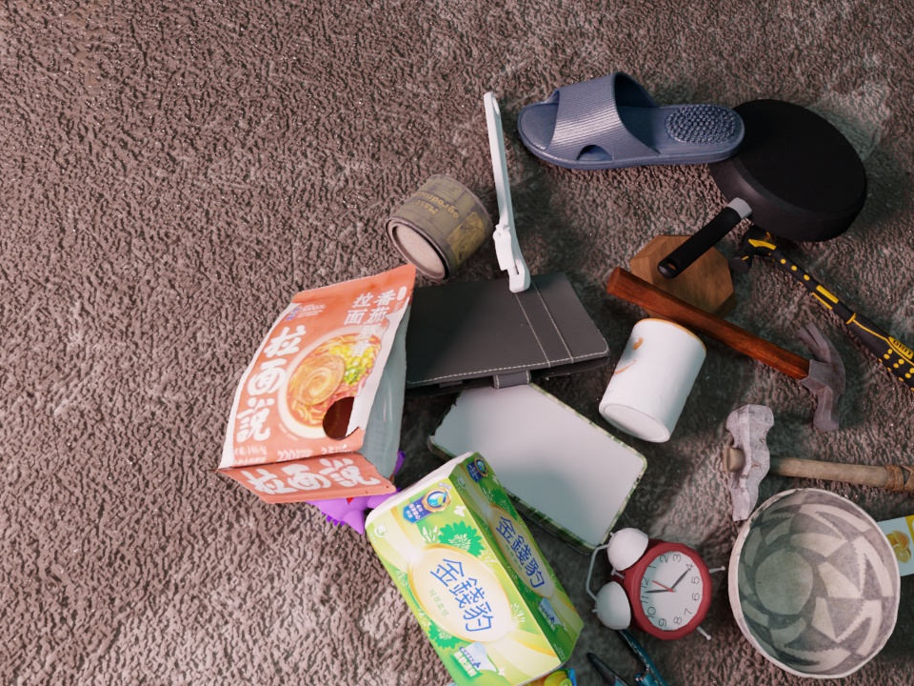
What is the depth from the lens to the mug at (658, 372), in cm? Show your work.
Edge pixels: (677, 324), (629, 434)
Physical size across the view: about 12.7 cm
Apparent size = sqrt((677 - 629)^2 + (434 - 324)^2) = 120 px
Focal length: about 870 px
Distance = focal length * physical size / apparent size = 870 * 12.7 / 120 = 92.1 cm
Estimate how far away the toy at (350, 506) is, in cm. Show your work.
Edge pixels: (311, 505), (403, 453)
Physical size across the view: about 10.1 cm
Apparent size = sqrt((403 - 311)^2 + (505 - 453)^2) = 106 px
Distance = focal length * physical size / apparent size = 870 * 10.1 / 106 = 82.9 cm
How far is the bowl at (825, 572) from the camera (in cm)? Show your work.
Edge pixels: (814, 488), (814, 678)
Physical size across the view: about 19.0 cm
Apparent size = 678 - 488 = 190 px
Distance = focal length * physical size / apparent size = 870 * 19.0 / 190 = 87.0 cm
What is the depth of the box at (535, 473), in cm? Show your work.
Edge pixels: (455, 400), (623, 510)
Physical size across the view: about 20.3 cm
Apparent size = sqrt((623 - 455)^2 + (510 - 400)^2) = 201 px
Distance = focal length * physical size / apparent size = 870 * 20.3 / 201 = 87.9 cm
